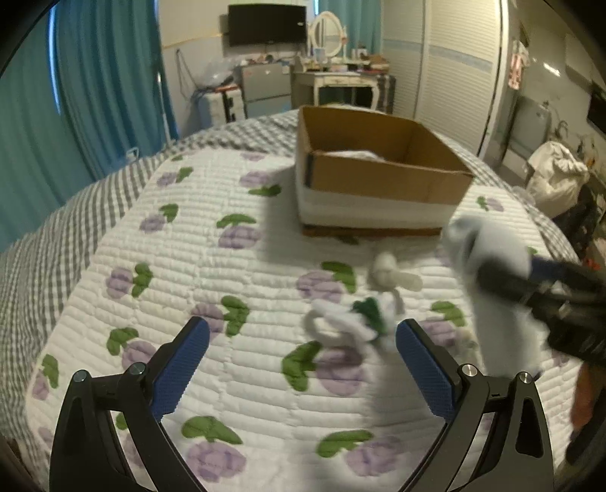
- What's the camera depth reading for the spot at 436,331?
A) 10.2cm B) 20.3cm C) 5.2cm
- B
- please estimate depth for the spot at 177,167
A) 21.3cm B) 7.2cm C) 12.4cm D) 36.7cm
- D
- Estimate the camera's range to the spot at 208,351.
A) 7.5cm B) 19.9cm C) 32.4cm D) 12.3cm
- B
- I'm wondering how far the spot at 301,189 is from the spot at 436,331.
A) 21.0cm B) 10.7cm
- A
- Estimate the camera's range to the spot at 404,168.
A) 10.1cm B) 20.8cm
- B
